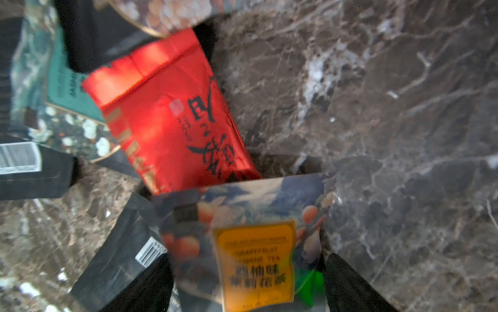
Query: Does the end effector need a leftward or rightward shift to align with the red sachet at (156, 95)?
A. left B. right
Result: A. left
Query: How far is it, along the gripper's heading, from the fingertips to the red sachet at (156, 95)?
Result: 0.6 in.
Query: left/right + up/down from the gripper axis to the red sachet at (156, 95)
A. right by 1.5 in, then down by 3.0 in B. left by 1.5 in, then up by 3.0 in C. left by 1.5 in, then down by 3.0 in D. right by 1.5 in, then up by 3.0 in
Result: B. left by 1.5 in, then up by 3.0 in
